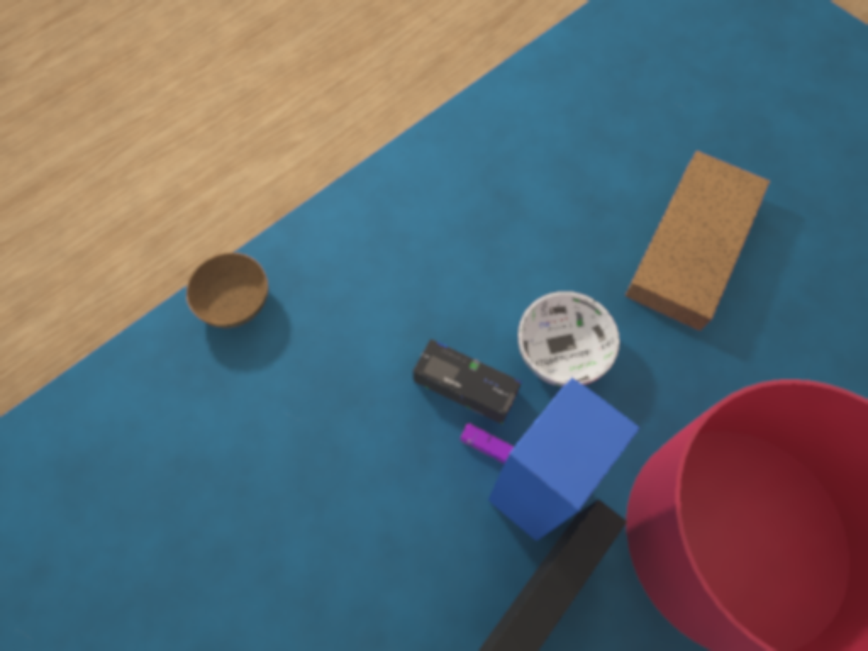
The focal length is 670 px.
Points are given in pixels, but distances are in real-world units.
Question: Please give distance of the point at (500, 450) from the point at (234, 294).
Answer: 12.7 in

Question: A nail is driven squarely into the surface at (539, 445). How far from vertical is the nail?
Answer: 0 degrees

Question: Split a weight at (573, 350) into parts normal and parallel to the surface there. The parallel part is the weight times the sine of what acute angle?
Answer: 0 degrees

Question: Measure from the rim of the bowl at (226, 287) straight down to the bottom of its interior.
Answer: 1.0 in

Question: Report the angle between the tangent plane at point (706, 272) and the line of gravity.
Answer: 90 degrees

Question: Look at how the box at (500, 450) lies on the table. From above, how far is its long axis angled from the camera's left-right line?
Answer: 28 degrees

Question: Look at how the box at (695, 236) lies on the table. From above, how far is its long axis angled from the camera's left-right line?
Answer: 61 degrees

